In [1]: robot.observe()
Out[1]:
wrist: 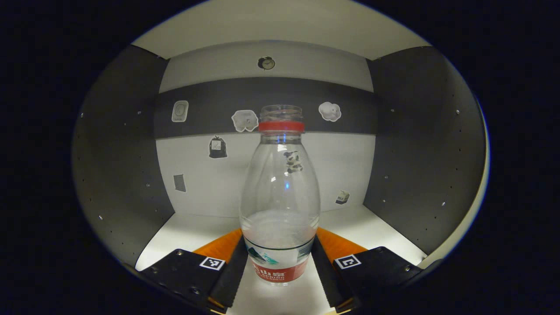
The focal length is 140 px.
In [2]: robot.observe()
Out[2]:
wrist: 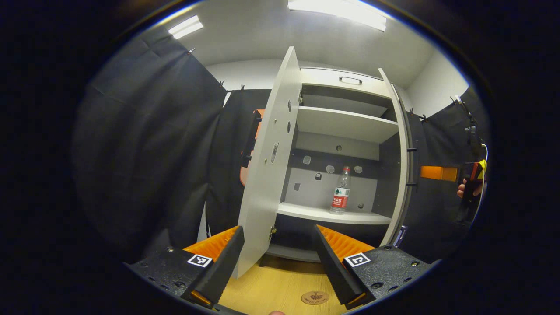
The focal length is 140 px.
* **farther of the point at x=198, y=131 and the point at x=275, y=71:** The point at x=275, y=71.
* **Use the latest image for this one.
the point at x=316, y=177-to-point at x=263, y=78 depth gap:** 61.2 centimeters.
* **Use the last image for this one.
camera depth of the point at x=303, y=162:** 73.5 centimeters.
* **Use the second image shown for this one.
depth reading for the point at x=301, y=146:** 75.1 centimeters.
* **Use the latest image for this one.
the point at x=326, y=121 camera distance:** 58.0 centimeters.
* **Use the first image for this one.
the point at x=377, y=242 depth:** 16.7 centimeters.
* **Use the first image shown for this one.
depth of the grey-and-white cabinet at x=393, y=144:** 21.1 centimeters.
